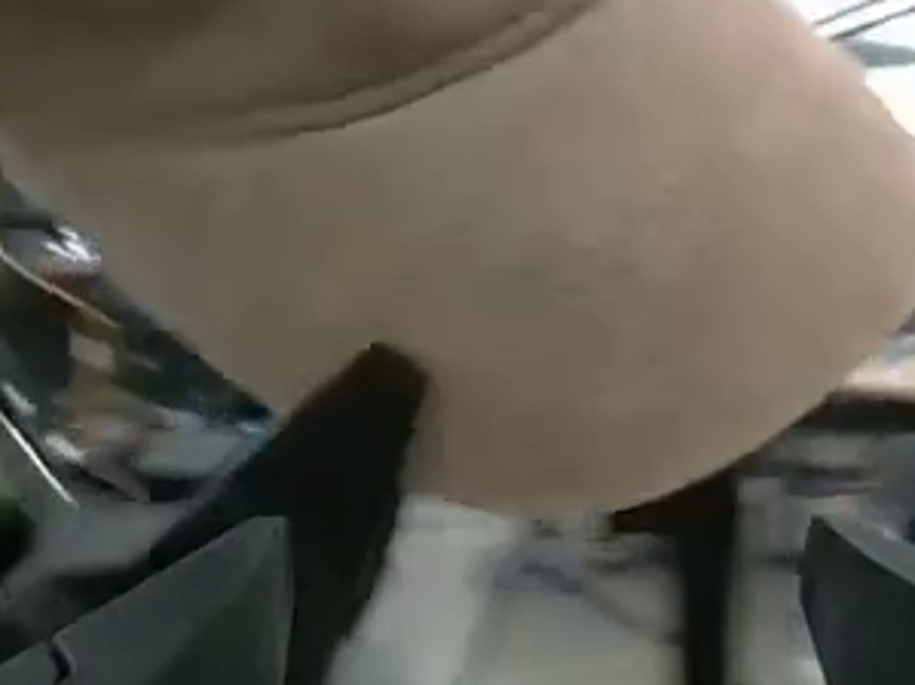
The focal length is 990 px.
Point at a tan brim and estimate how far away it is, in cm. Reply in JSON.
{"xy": [638, 227], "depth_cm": 15.6}
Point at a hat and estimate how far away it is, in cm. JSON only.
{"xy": [426, 111], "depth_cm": 15.1}
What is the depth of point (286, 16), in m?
0.146
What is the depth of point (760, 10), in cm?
17.0
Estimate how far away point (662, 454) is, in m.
0.165
